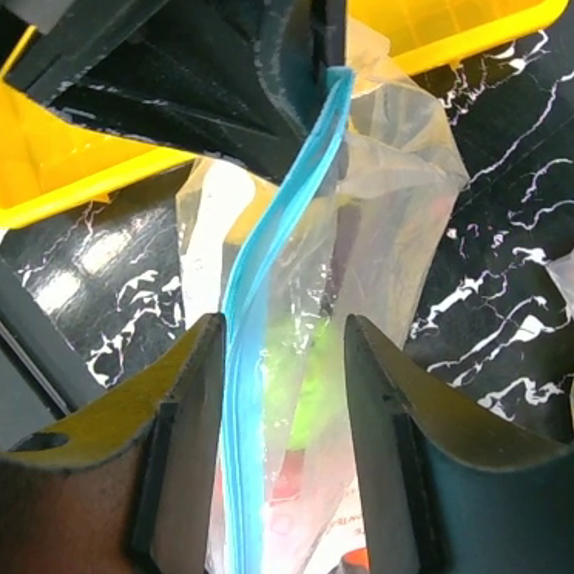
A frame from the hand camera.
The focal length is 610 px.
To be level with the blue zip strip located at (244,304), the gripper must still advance 9 millimetres.
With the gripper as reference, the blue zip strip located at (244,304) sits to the left.
